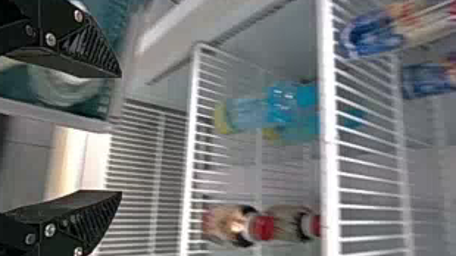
* **width of the bottle near (237, 225):** 2 inches
